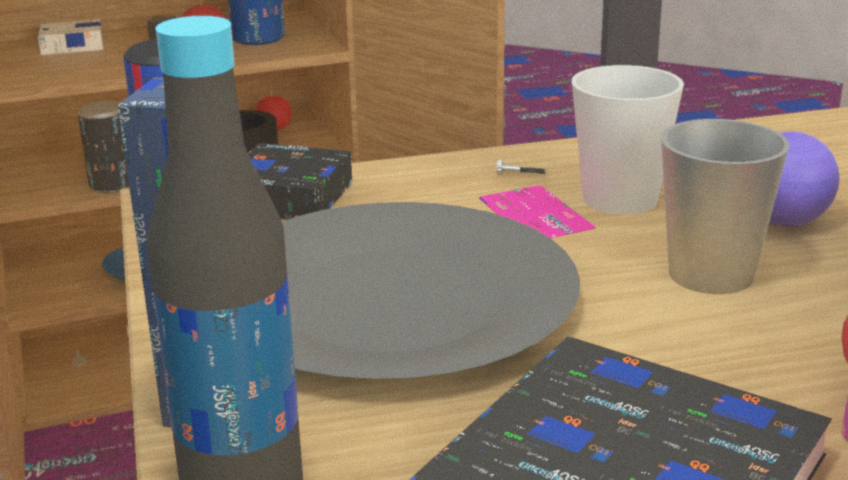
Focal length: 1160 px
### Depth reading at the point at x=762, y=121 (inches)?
40.2

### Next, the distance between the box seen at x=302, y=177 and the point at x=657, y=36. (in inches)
63.5

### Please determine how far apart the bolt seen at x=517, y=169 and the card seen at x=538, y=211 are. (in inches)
2.7

